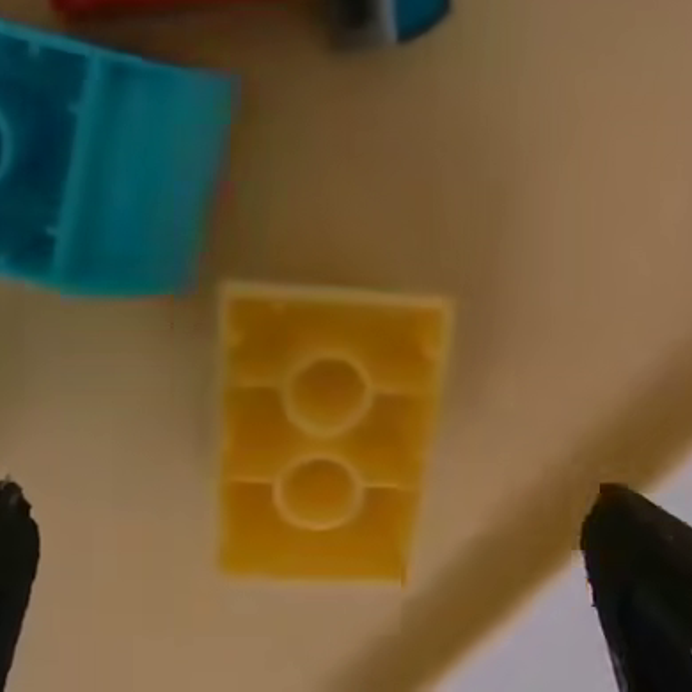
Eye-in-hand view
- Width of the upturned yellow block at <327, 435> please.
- around 30 mm
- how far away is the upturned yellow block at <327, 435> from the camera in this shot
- around 101 mm
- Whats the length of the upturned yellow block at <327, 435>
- around 45 mm
